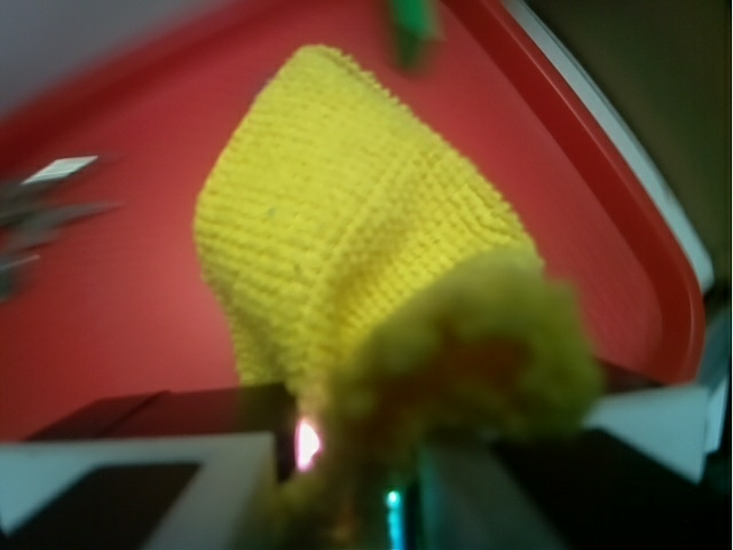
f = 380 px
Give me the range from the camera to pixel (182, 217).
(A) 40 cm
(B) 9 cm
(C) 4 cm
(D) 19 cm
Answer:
D
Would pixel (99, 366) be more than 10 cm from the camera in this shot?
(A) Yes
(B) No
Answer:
A
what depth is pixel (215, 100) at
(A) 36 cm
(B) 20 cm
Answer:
B
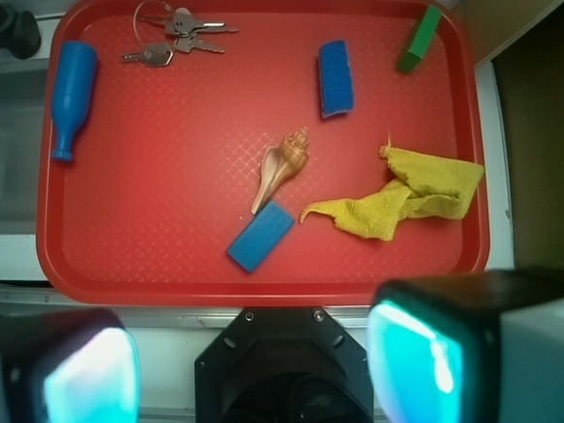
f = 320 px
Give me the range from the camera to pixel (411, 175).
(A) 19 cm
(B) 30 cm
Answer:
B
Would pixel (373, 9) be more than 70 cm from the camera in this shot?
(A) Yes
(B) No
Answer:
B
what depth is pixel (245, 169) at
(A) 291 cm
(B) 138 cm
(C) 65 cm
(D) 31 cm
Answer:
D
